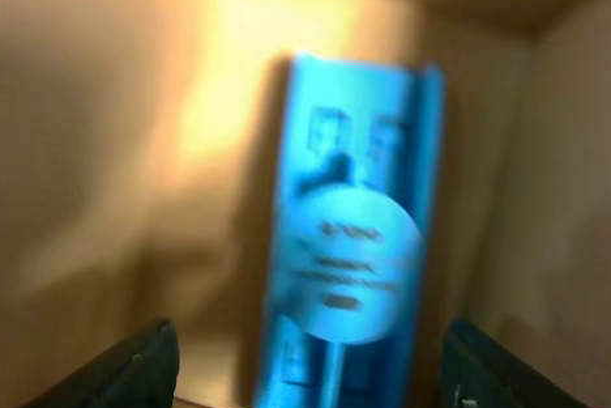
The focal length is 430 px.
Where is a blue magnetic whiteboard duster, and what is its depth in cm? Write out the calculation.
Location: (363, 114)
Endpoints: (273, 238), (424, 254)
Apparent size = √((424 − 273)² + (254 − 238)²) = 152 px
Physical size ≈ 5.1 cm
Distance from the camera = focal length × physical size ÷ apparent size = 430 × 5.1 ÷ 152 = 14.4 cm
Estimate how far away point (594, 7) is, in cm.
12.8
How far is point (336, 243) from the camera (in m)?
0.14
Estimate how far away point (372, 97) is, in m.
0.15
